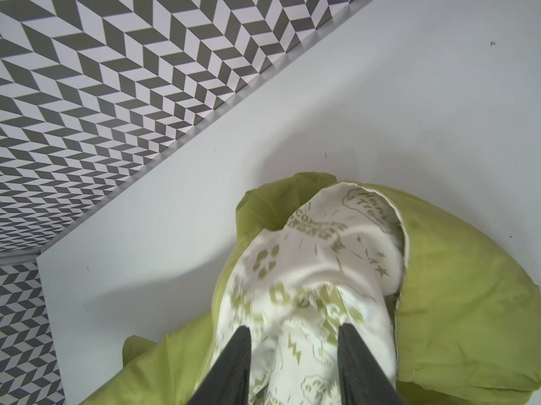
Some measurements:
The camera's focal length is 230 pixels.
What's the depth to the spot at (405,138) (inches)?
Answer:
10.2
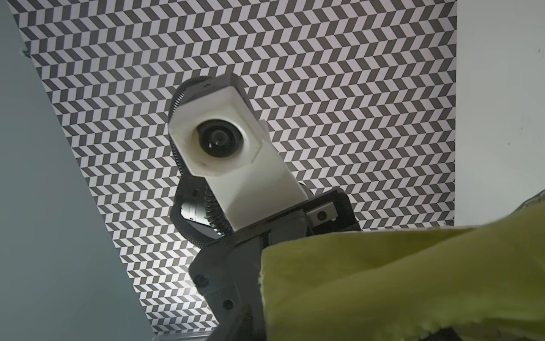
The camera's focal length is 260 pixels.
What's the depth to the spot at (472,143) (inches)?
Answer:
17.5
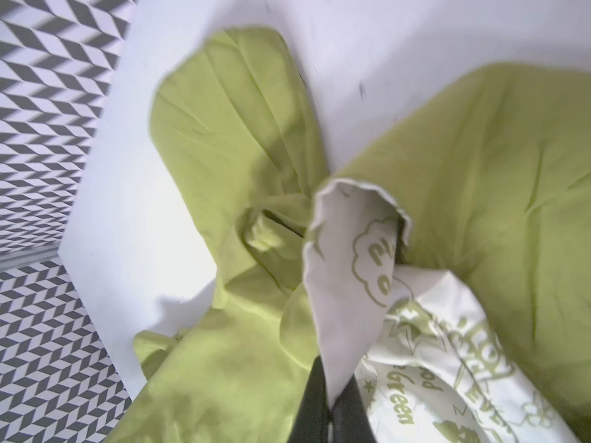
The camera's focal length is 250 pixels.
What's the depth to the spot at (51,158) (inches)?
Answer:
18.3
